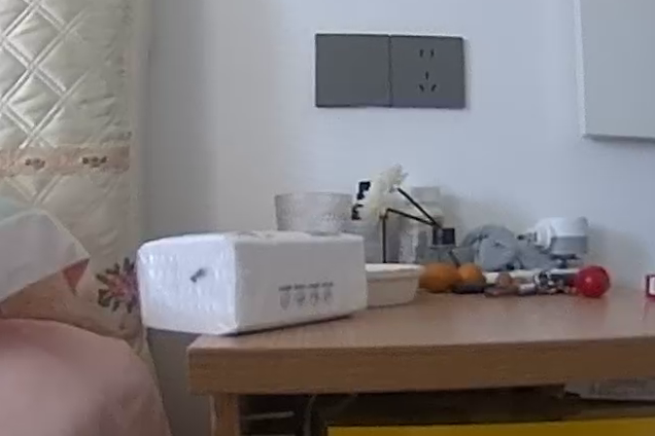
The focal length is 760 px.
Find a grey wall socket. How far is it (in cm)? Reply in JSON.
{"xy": [403, 73], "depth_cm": 86.5}
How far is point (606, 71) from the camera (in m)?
0.88
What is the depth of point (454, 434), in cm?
46.2
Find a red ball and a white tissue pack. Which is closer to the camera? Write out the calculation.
Red ball: pixel (593, 282), depth ≈ 66.9 cm
White tissue pack: pixel (251, 282), depth ≈ 44.9 cm
Comparison: 44.9 < 66.9
Answer: white tissue pack
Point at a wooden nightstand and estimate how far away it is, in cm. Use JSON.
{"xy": [504, 333], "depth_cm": 44.5}
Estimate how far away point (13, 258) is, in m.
0.48
